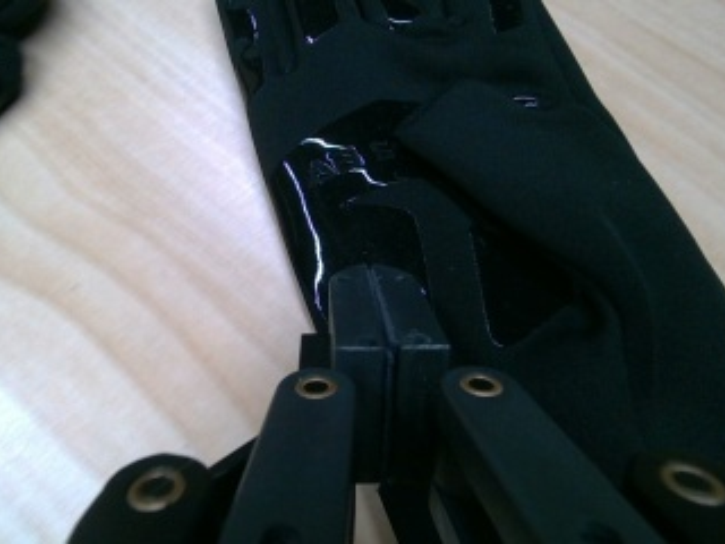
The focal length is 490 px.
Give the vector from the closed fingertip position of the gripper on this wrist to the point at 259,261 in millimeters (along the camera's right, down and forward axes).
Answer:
(-26, -11, 8)

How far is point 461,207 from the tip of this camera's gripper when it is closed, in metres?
0.034

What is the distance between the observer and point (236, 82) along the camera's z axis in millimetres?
136

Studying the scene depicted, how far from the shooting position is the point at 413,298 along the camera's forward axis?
8.9 centimetres

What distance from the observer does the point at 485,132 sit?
0.419 ft

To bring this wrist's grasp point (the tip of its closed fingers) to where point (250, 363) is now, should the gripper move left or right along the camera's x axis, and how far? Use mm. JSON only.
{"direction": "left", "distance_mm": 27}

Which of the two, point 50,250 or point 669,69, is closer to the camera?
point 50,250

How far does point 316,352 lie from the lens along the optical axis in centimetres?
8.5

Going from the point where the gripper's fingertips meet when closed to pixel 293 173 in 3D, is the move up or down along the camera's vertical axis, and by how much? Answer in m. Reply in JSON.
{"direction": "up", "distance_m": 0.031}

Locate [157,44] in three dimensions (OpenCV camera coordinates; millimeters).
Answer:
(-61, -68, 142)

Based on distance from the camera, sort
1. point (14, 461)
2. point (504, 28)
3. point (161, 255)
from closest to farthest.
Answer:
point (14, 461), point (161, 255), point (504, 28)

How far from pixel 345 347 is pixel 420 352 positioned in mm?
11

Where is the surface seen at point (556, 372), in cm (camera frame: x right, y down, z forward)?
(3.9, 2.0, 10.1)

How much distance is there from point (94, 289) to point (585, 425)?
11.1 centimetres

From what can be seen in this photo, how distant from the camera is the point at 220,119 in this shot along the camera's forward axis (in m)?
0.135

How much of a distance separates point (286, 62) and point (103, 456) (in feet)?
0.350

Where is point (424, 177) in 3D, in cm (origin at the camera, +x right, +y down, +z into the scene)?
(1.5, -2.3, 12.3)

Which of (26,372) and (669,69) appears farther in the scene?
(669,69)

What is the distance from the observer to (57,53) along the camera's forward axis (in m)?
0.136

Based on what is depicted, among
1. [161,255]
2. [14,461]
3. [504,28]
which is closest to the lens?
[14,461]

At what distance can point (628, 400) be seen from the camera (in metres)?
0.101

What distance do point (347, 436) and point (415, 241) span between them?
6.1 cm

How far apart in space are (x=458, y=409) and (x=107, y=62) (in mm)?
137

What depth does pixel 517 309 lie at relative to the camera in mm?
107

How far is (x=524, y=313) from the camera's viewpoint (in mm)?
107

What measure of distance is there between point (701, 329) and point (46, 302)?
0.473 feet

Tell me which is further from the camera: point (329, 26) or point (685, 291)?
point (329, 26)
